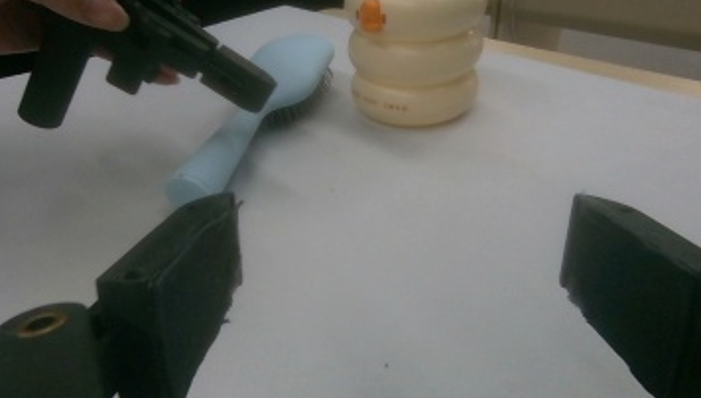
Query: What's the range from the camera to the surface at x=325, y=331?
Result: 18.9 cm
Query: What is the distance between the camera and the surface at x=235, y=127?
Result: 29.6 cm
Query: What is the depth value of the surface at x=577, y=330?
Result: 17.9 cm
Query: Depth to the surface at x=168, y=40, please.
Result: 23.5 cm
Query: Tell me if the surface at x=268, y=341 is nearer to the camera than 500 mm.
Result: Yes
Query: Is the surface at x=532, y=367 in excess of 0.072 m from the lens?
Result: Yes
